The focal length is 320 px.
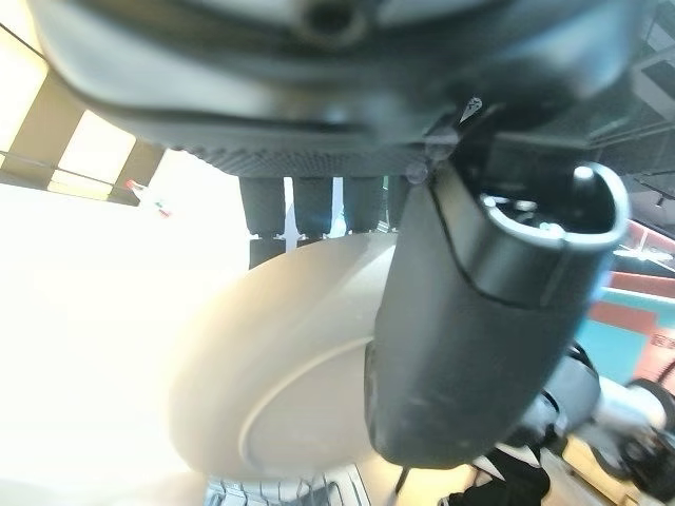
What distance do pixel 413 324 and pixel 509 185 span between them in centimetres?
3.5

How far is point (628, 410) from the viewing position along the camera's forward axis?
253 millimetres

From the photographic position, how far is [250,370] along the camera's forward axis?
0.129m

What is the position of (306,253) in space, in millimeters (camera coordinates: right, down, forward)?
(-19, -6, 135)

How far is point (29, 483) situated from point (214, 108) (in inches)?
7.50

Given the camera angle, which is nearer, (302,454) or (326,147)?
(326,147)

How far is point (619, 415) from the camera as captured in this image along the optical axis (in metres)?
0.253

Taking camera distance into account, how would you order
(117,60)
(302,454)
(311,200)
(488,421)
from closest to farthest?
(117,60), (488,421), (311,200), (302,454)

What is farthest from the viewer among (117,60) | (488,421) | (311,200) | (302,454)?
(302,454)

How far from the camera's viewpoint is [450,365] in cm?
6.8

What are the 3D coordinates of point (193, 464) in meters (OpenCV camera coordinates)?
(-0.077, 0.095, 0.156)

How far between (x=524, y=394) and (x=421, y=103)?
65 millimetres

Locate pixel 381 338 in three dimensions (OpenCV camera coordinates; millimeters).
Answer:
(8, 21, 92)

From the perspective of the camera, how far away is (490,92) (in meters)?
0.054

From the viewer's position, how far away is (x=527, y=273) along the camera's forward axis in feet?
0.169

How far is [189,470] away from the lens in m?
0.190

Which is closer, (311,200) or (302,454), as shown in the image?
(311,200)

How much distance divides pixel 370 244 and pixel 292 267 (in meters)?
0.034

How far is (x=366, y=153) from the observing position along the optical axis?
0.064 m

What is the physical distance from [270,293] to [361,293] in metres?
0.037

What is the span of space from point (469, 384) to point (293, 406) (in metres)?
0.117

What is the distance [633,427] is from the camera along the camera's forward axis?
253 mm

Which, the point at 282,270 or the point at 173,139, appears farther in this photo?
the point at 282,270
